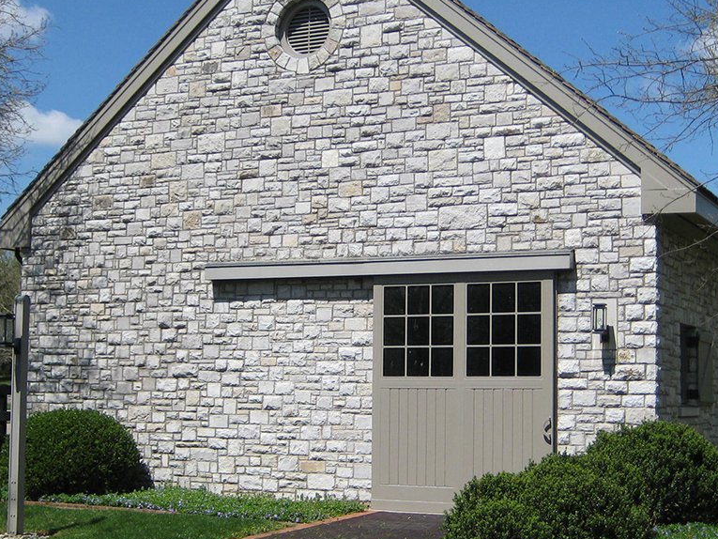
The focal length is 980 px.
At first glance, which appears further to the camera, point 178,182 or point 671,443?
point 178,182

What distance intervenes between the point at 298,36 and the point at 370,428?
5497mm

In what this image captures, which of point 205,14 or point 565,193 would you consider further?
point 205,14

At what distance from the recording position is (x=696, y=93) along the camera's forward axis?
27.6 ft

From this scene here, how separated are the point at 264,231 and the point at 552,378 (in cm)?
444

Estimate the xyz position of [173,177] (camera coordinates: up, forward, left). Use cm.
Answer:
(131, 1422, 267)

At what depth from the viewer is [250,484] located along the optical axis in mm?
13251

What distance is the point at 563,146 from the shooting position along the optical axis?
472 inches

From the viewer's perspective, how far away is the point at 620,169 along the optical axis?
11.7 m

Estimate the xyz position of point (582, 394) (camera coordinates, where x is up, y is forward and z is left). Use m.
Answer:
(-1.50, 11.70, -2.67)

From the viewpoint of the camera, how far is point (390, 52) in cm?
1303

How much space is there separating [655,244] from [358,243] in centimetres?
376

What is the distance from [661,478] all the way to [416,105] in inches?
220

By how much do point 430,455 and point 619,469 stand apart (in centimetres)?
353

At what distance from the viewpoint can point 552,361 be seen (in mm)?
11785

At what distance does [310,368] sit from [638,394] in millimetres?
4254

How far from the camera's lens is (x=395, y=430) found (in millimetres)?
12505

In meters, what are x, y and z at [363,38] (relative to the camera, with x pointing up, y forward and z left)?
(3.07, 13.22, -0.06)

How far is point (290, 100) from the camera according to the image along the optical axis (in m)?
13.6

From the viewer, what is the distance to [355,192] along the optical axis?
42.8ft
